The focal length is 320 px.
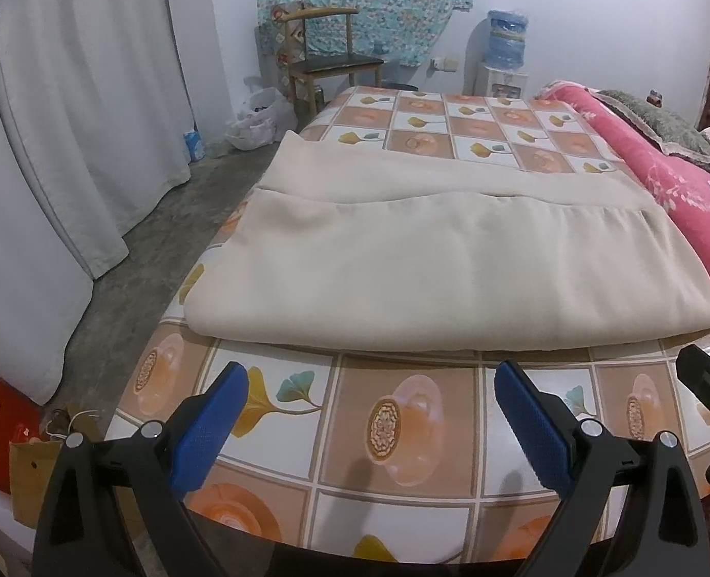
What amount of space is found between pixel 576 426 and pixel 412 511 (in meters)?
0.131

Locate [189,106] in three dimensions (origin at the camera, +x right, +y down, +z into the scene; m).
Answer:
(-0.976, -1.036, 1.422)

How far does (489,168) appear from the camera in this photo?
0.296 metres

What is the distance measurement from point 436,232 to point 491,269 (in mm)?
52

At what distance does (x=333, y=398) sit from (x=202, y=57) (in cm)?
184.4

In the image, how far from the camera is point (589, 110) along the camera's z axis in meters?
0.501

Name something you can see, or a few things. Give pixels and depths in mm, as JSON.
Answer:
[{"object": "tiled-pattern table cover", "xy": [405, 434], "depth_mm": 182}, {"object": "wooden chair", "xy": [329, 65], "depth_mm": 1210}, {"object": "large cream cloth", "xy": [436, 259], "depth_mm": 219}]

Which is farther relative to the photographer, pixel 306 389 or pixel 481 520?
pixel 306 389

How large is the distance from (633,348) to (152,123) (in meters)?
1.710

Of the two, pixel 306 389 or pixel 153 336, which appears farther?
pixel 153 336

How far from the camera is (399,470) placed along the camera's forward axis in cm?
16.7

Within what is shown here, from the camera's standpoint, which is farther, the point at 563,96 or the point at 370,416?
the point at 563,96

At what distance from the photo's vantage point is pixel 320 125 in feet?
1.556

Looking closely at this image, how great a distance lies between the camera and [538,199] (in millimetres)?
249

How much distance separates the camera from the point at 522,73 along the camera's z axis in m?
1.422

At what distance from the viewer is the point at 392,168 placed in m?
0.297

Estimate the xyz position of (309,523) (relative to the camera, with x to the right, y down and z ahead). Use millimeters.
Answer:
(-29, 142, 150)

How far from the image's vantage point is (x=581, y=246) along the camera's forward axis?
0.215 meters
